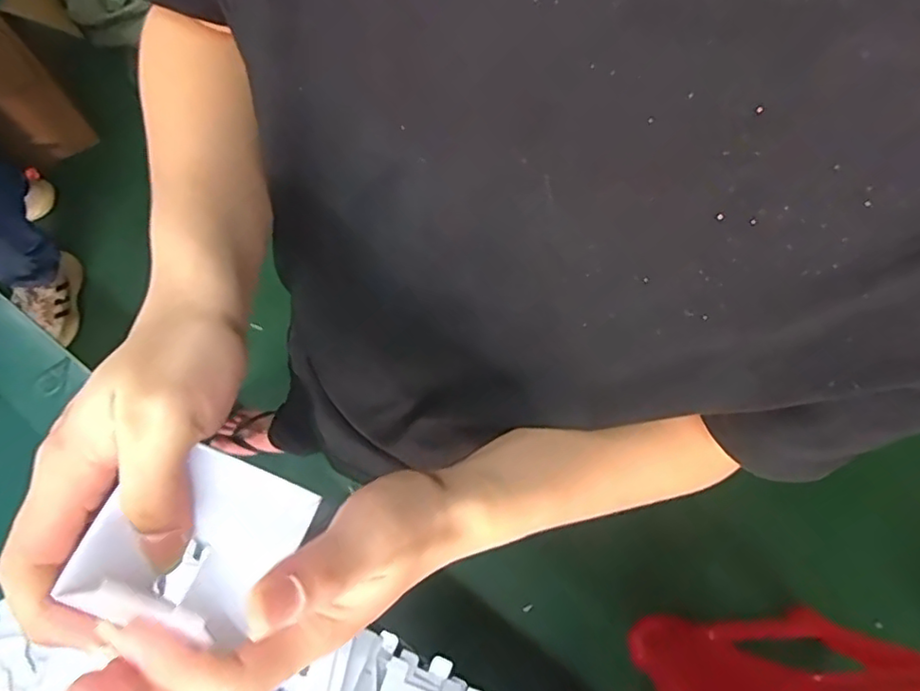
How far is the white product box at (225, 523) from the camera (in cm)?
23.7
